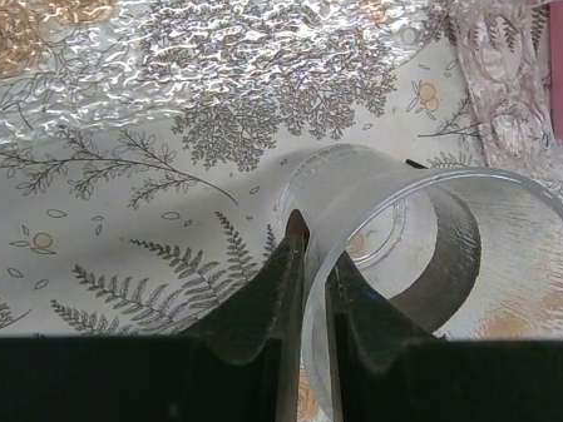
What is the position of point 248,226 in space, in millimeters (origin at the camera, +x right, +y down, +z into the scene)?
(-17, 8, 261)

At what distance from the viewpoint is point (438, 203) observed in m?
0.183

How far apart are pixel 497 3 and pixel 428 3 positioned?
36 millimetres

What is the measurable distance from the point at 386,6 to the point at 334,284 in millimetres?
196

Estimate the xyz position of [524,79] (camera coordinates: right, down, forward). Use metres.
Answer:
(0.146, -0.079, 0.281)

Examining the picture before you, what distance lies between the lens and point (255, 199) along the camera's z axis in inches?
10.19

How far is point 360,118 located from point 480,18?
0.297 ft

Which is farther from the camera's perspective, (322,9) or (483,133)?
(483,133)

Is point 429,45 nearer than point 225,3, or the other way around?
point 225,3

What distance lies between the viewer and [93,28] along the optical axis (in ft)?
0.732

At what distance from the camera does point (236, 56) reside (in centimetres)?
24.1

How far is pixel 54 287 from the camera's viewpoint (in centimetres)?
24.4

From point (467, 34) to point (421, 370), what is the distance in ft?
0.884

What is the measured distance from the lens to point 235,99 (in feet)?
0.804

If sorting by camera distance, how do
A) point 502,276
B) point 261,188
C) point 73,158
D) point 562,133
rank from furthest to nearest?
point 562,133 → point 261,188 → point 73,158 → point 502,276

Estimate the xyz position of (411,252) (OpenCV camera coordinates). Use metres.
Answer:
(0.056, 0.018, 0.208)

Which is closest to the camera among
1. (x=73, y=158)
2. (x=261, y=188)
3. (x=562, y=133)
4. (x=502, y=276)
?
(x=502, y=276)

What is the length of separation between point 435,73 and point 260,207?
0.407 ft

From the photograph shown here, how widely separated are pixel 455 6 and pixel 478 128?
2.79 inches

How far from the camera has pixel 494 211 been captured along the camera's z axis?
0.152m

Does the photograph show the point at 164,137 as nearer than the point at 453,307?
No

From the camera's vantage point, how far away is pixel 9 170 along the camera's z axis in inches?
8.98

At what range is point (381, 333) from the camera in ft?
0.261
